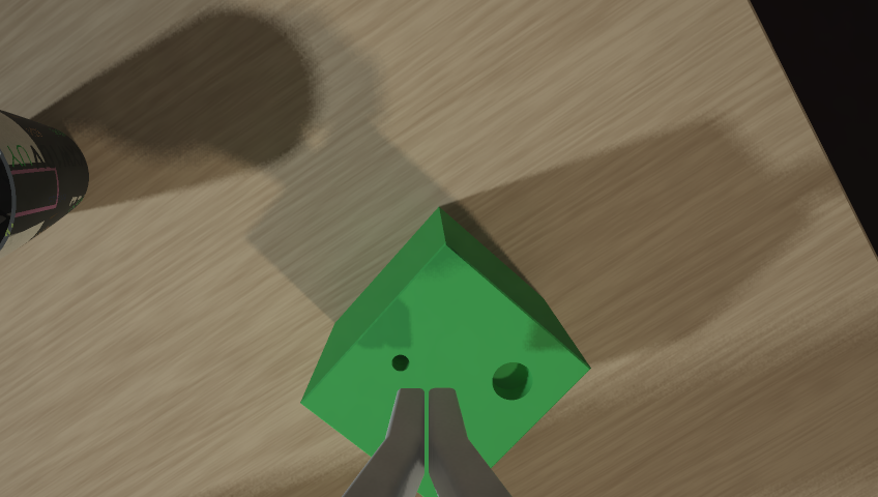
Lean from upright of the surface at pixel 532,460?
90 deg

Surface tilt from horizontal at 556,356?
0 deg

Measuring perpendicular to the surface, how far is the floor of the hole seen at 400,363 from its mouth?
9 mm

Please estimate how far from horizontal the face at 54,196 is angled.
79 deg

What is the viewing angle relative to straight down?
13 deg

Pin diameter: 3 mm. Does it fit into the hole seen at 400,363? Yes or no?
Yes

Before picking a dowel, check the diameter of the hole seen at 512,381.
13 mm

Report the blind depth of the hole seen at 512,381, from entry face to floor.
7 mm

